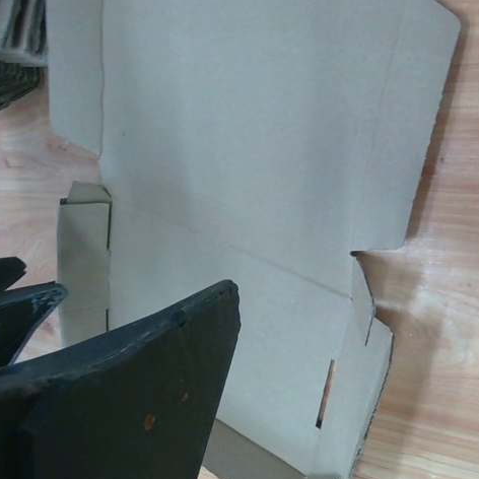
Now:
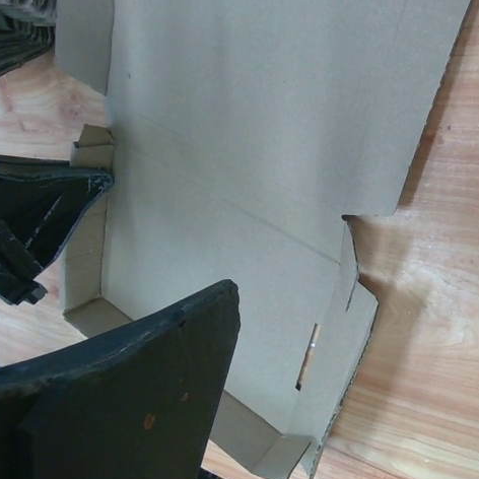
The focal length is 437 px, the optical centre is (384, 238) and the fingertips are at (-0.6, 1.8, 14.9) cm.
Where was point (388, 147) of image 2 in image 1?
[391, 182]
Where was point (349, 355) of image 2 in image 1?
[368, 388]
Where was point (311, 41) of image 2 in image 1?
[305, 86]
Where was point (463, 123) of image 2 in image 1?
[455, 155]
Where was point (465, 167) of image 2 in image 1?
[459, 197]
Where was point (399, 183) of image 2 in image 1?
[404, 216]
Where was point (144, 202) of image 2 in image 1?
[146, 254]
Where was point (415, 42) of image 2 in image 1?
[407, 82]
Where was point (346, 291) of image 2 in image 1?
[363, 325]
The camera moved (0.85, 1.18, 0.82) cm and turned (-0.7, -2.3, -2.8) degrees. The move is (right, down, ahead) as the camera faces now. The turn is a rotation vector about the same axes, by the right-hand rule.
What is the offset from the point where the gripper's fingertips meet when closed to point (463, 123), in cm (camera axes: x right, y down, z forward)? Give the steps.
Match in image 1: (455, 155)
Lens distortion: small
Corrected for the turn = (455, 155) rotated by (0.7, 2.3, 2.8) degrees = (477, 153)
Disparity in y = 153 − 123 = 30 px
Pixels from centre = 153 − 238 = -85 px
Depth = (focal length × move down − pixels from centre × move ahead) / disparity = (437 × 1.18 − (-85) × 0.82) / 30 = (515.66 − (-69.7)) / 30 = 585.36 / 30 = 19.5 cm
Right of the camera = (x − centre x) × depth / focal length = (463 − 384) × 19.5 / 437 = 3.5 cm
Down from the camera = (y − centre y) × depth / focal length = (123 − 238) × 19.5 / 437 = -5.1 cm
From the fingertips = (right, down, depth) − fingertips = (3.5, -5.1, 19.5) − (-0.6, 1.8, 14.9) = (4.1, -6.9, 4.6) cm
Between the fingers? no
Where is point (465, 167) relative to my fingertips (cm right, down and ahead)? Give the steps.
Match in image 1: (459, 197)
Lens distortion: small
Corrected for the turn = (459, 197) rotated by (0.7, 2.3, 2.8) degrees = (479, 195)
Disparity in y = 195 − 167 = 28 px
Pixels from centre = 195 − 238 = -43 px
Depth = (focal length × move down − pixels from centre × move ahead) / disparity = (437 × 1.18 − (-43) × 0.82) / 28 = (515.66 − (-35.26)) / 28 = 550.92 / 28 = 19.7 cm
Right of the camera = (x − centre x) × depth / focal length = (465 − 384) × 19.7 / 437 = 3.7 cm
Down from the camera = (y − centre y) × depth / focal length = (167 − 238) × 19.7 / 437 = -3.2 cm
From the fingertips = (right, down, depth) − fingertips = (3.7, -3.2, 19.7) − (-0.6, 1.8, 14.9) = (4.3, -5.0, 4.8) cm
Between the fingers? no
